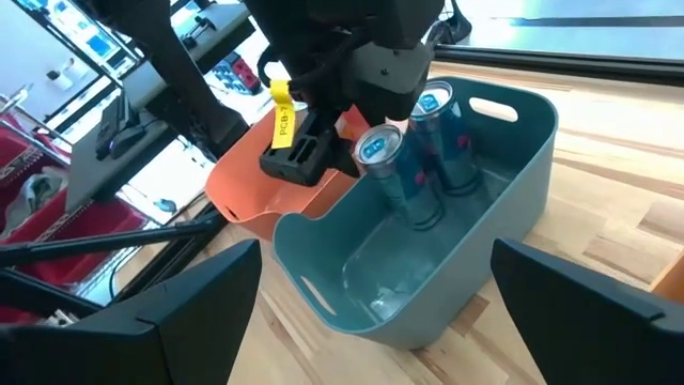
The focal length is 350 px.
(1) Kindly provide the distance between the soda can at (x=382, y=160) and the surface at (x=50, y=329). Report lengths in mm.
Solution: 310
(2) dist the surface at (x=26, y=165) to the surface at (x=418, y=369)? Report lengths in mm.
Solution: 2671
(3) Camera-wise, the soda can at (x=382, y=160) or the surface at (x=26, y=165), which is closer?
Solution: soda can at (x=382, y=160)
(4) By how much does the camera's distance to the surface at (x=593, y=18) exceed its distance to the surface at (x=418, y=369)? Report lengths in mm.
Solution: 1398
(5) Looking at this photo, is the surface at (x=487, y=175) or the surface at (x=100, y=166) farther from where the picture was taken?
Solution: surface at (x=100, y=166)
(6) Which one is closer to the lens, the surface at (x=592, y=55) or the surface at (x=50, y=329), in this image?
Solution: surface at (x=50, y=329)
